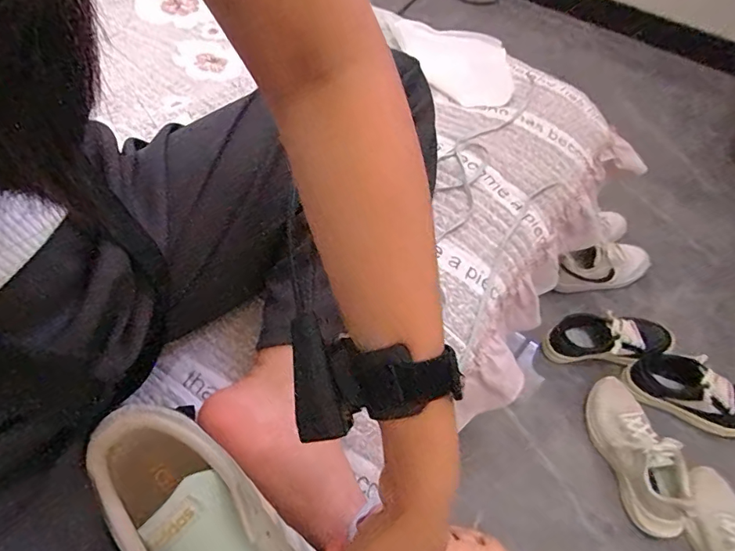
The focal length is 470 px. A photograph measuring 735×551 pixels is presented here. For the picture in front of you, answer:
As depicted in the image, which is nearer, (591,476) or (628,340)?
(591,476)

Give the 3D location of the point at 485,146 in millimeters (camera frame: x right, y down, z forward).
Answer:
(148, -161, 585)

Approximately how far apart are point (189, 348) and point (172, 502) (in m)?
0.17

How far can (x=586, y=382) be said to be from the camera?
35.58 inches

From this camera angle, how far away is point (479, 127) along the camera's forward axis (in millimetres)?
606

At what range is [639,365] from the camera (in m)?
0.92

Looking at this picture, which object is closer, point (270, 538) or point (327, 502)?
point (270, 538)

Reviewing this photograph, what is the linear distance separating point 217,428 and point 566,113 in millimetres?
593

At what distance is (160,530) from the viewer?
0.935 ft

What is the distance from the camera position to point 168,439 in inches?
13.41

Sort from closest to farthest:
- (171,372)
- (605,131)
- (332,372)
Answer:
1. (332,372)
2. (171,372)
3. (605,131)

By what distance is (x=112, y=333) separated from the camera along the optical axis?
32.7cm

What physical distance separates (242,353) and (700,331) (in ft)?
3.55

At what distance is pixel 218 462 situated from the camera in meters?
0.31

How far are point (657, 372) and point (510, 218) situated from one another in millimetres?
584

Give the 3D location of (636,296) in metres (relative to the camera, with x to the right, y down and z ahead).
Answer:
(0.620, 0.048, 1.076)

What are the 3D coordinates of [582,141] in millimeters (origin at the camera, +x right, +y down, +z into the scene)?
(290, -181, 630)

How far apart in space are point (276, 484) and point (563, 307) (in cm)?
79.6

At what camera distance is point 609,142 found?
67.9 cm

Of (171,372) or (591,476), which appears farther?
(591,476)

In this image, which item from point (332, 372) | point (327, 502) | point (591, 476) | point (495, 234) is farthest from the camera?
point (591, 476)

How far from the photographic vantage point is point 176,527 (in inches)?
11.17

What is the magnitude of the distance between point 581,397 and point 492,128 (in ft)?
1.86
